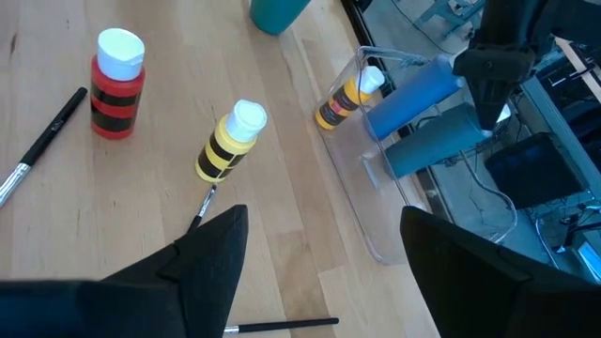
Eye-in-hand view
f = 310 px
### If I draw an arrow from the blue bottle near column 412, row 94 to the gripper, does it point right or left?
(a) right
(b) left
(b) left

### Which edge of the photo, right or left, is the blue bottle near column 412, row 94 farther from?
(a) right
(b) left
(b) left

